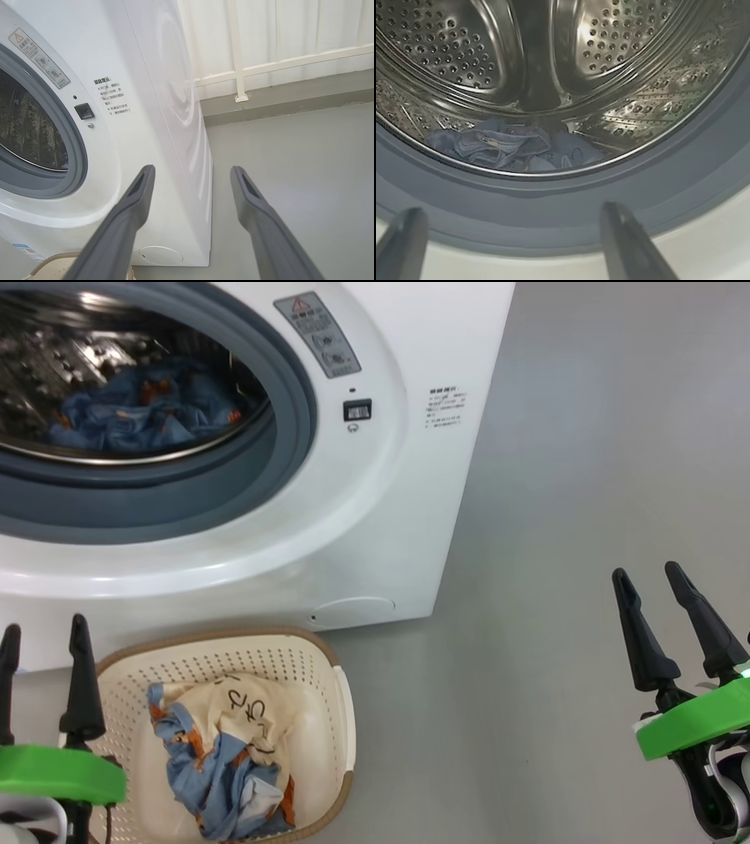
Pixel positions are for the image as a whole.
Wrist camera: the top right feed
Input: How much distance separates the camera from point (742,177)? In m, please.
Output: 0.287 metres
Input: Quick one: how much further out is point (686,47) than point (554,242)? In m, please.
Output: 0.299 metres
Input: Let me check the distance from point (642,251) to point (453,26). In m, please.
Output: 0.545 metres
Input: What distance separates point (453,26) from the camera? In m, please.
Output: 0.579 metres
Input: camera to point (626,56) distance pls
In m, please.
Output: 0.634 metres
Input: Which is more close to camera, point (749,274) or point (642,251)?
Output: Point (642,251)
